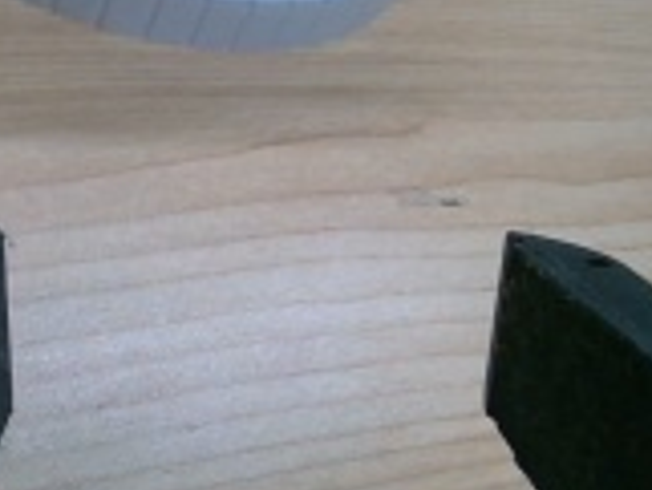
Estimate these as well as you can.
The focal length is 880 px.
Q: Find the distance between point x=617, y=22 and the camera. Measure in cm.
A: 27.9 cm or so.
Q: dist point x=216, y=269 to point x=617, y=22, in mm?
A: Best guess: 174 mm.
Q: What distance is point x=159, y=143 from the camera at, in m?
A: That's 0.169 m.
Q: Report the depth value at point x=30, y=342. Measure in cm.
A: Maybe 13.3 cm.
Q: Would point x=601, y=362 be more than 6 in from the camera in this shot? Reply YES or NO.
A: NO
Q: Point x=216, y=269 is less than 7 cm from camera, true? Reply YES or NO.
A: NO
